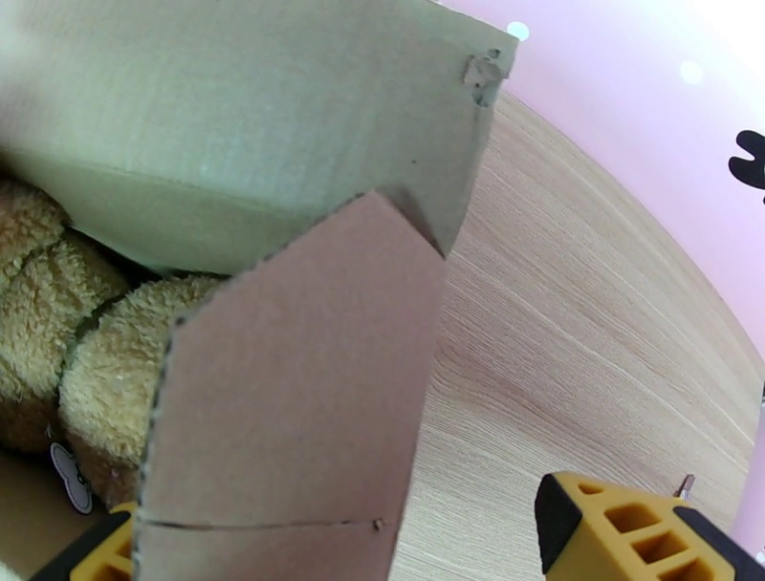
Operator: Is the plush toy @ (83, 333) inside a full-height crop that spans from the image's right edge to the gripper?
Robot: no
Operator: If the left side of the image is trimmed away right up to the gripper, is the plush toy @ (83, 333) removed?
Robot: yes
